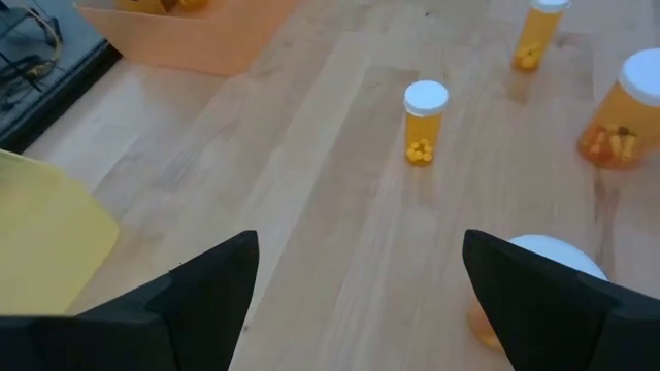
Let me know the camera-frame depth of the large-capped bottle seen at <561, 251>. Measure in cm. 14.0
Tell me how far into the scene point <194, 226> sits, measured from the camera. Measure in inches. 9.9
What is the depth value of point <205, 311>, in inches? 2.9
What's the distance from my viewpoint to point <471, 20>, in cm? 34.0
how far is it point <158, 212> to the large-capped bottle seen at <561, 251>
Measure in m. 0.266
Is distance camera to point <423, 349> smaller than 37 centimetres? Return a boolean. True
